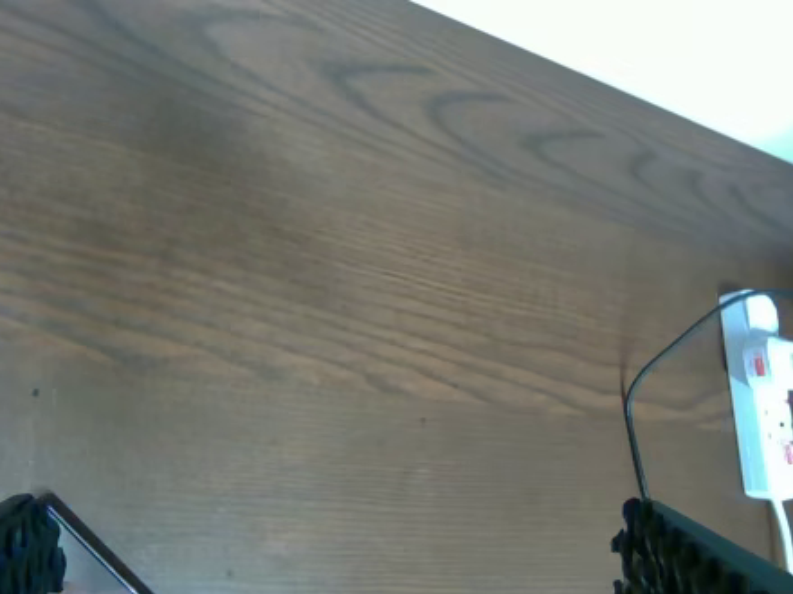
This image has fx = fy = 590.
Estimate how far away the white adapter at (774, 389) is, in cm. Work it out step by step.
Physical size ≈ 20.3 cm
Edge pixels: (762, 296), (789, 498)
Size in pixels = √((789 - 762)² + (498 - 296)²) = 204 px
Distance = focal length × physical size / size in pixels = 590 × 20.3 / 204 = 58.7 cm
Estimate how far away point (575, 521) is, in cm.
47.4
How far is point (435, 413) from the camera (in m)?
0.439
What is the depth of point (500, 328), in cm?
48.6
